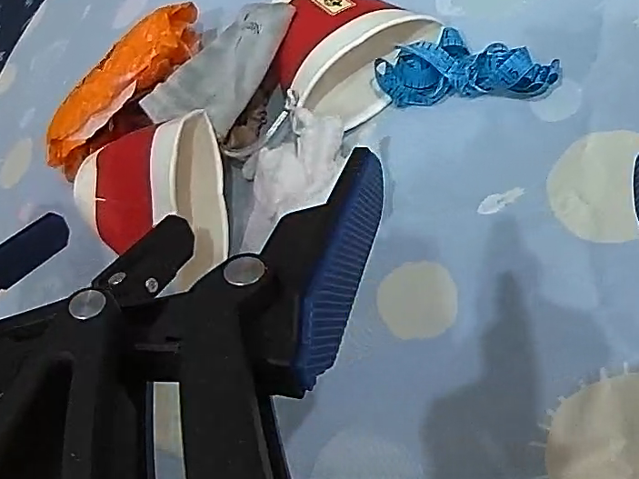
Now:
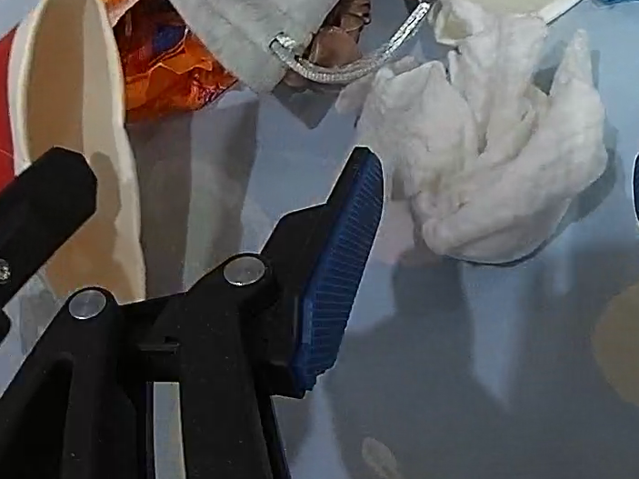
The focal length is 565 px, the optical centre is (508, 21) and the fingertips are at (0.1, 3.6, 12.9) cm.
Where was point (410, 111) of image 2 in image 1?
[274, 169]
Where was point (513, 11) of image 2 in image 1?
[332, 114]
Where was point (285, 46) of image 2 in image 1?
[214, 136]
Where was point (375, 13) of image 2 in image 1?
[269, 116]
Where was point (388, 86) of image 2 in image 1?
[264, 157]
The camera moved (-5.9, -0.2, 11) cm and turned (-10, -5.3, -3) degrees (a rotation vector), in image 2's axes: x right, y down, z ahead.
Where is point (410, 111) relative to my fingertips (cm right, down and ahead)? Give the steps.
In image 1: (274, 169)
Lens distortion: too large to triangulate
Depth by eye ≈ 12.9 cm
Right of the camera = (x − centre x) × depth / focal length = (410 − 508) × 12.9 / 565 = -2.2 cm
Down from the camera = (y − centre y) × depth / focal length = (111 − 21) × 12.9 / 565 = 2.1 cm
Offset = (right, down, depth) − fingertips = (-2.2, 2.1, 12.9) − (0.1, 3.6, 12.9) = (-2.3, -1.5, 0.0) cm
Would closing now pinch that exact spot? maybe
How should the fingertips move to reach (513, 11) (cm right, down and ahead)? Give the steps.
In image 1: (332, 114)
Lens distortion: too large to triangulate
Depth by eye ≈ 15.8 cm
Right of the camera = (x − centre x) × depth / focal length = (513 − 508) × 15.8 / 565 = 0.1 cm
Down from the camera = (y − centre y) × depth / focal length = (11 − 21) × 15.8 / 565 = -0.3 cm
Offset = (right, down, depth) − fingertips = (0.1, -0.3, 15.8) − (0.1, 3.6, 12.9) = (0.0, -3.9, 2.9) cm
Would closing now pinch that exact spot? no
